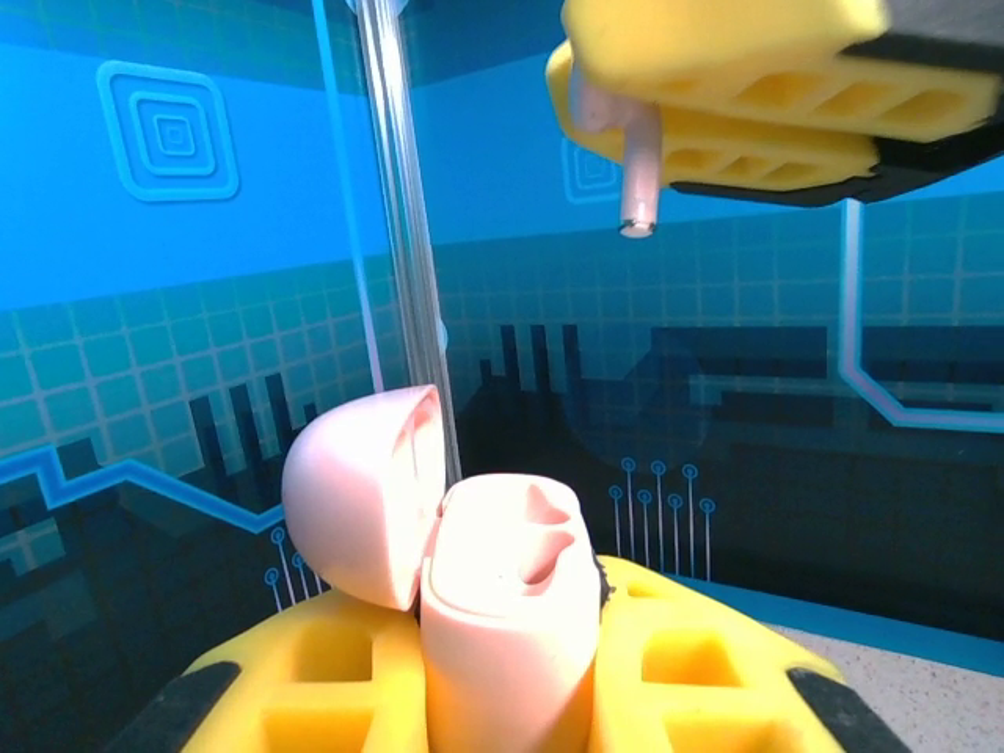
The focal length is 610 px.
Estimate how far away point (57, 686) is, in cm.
48.3
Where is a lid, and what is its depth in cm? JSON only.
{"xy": [364, 474], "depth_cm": 6.7}
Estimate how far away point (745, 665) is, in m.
0.064
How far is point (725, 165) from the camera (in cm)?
11.6
